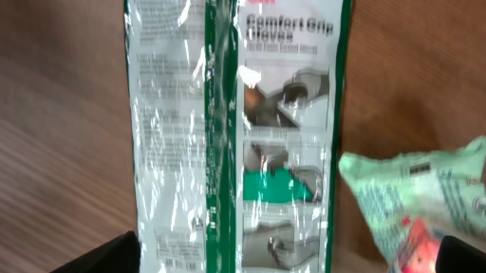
In the gripper's forward direction, the gap from the tips to the teal packet seen at 422,185 measures 6.4 centimeters.
Aligning the TCP with the teal packet seen at 422,185 requires a shift to the right.
